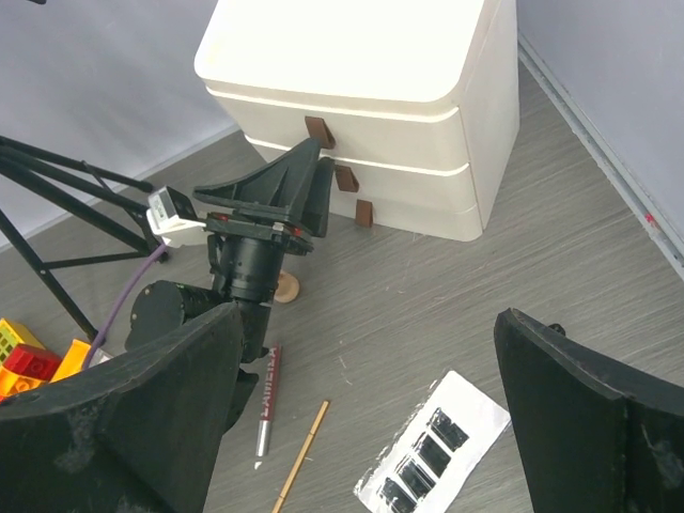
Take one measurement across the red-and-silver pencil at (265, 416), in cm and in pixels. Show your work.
True span ≈ 12.9 cm
Opposite edges: (260, 457), (276, 346)
Span in pixels = √((276 - 260)² + (457 - 346)²) = 112 px
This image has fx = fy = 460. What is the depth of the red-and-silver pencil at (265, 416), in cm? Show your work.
Distance = focal length · true span / span in pixels = 460 · 12.9 / 112 = 53.0 cm
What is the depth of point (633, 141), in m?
0.542
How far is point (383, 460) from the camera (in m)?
0.497
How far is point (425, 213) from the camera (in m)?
0.526
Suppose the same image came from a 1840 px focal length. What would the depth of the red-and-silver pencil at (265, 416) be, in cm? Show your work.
Distance = focal length · true span / span in pixels = 1840 · 12.9 / 112 = 211.9 cm
